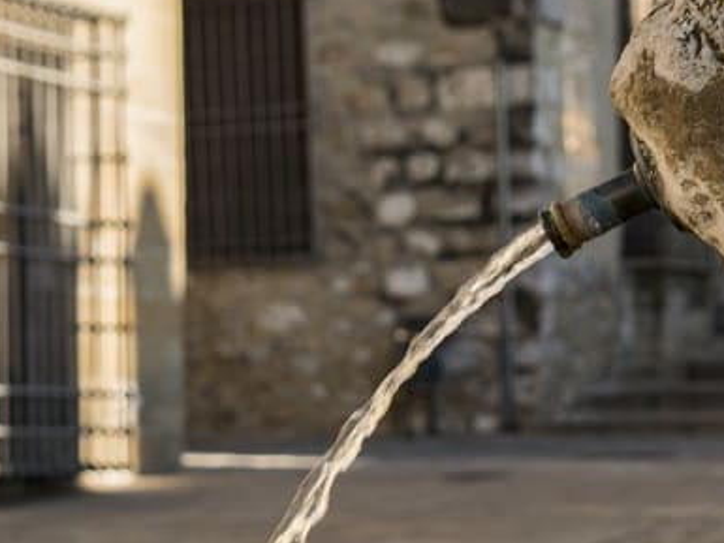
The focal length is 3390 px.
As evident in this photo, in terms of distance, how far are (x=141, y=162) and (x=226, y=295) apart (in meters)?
7.71

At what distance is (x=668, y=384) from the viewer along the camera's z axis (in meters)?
24.0

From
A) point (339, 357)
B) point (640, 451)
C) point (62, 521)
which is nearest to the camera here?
point (62, 521)

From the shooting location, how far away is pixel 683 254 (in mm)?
25721

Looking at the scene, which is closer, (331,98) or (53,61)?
(53,61)

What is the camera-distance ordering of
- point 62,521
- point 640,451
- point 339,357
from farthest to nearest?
point 339,357 > point 640,451 > point 62,521

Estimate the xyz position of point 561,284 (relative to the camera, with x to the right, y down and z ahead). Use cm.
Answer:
(139, 9, 2368)

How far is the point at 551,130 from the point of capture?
23.7m

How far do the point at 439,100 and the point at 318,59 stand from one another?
1.13m

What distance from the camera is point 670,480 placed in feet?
53.8

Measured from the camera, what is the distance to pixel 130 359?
16.7 meters

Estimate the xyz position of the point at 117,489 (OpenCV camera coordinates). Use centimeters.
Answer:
(-116, 103, 1610)

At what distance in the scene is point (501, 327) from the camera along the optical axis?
23.4m

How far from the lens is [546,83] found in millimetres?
23589

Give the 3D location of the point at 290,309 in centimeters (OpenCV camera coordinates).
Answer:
(-52, 27, 2454)

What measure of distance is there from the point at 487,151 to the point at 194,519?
10.2 m

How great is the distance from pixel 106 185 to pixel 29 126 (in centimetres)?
89

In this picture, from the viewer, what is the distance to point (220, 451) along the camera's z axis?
21.3m

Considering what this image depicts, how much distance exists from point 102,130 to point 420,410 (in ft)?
25.4

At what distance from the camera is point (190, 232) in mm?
25097

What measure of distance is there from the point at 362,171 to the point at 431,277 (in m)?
1.00

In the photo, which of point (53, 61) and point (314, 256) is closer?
point (53, 61)

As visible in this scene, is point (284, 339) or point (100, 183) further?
point (284, 339)
